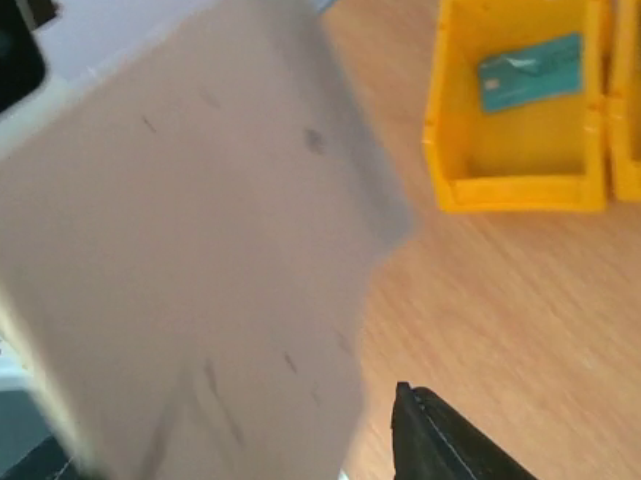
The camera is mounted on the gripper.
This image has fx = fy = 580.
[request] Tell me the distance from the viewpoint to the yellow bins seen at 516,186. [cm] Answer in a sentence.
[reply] It's 44.0 cm away.
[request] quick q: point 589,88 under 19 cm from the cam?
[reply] no
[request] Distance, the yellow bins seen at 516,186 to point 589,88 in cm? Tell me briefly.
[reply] About 8.2 cm.
